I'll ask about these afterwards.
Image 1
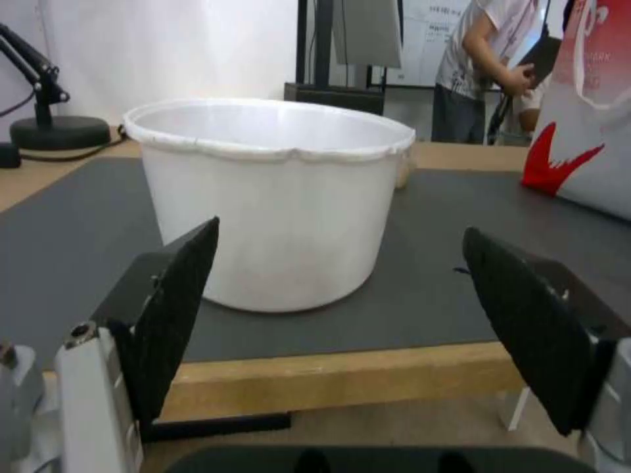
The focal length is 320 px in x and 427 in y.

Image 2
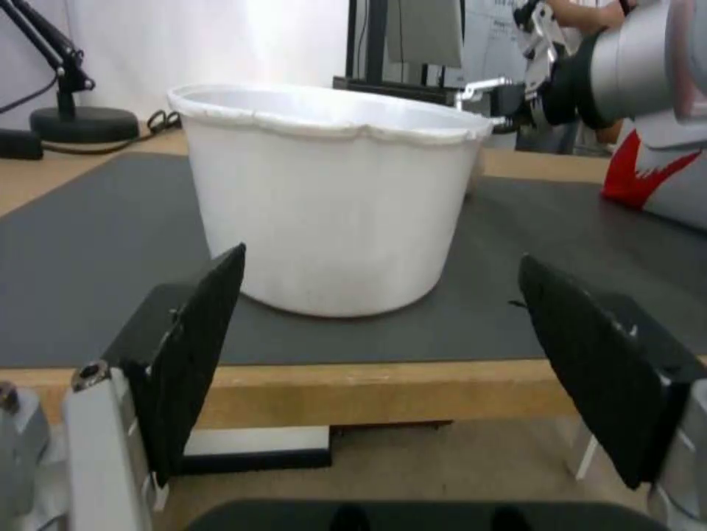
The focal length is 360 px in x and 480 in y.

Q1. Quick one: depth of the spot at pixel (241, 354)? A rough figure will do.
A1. Roughly 202mm

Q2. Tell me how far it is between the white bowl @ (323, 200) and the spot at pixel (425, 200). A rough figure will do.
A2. Roughly 60mm

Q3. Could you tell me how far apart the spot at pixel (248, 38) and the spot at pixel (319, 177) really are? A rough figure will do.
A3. Roughly 661mm

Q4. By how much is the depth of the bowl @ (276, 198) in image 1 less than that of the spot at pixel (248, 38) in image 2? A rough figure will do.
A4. 544mm

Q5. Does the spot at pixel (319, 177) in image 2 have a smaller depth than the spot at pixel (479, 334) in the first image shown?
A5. Yep

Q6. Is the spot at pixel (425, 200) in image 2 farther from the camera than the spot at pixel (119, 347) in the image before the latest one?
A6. Yep

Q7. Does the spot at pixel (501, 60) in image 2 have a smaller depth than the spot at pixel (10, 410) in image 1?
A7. Nope

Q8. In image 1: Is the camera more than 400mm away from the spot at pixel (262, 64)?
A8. Yep

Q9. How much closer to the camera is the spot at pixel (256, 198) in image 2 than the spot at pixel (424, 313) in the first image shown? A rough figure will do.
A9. 44mm

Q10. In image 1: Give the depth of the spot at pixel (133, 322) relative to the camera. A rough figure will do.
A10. Roughly 77mm

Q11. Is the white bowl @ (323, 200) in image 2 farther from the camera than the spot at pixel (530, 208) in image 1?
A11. Nope

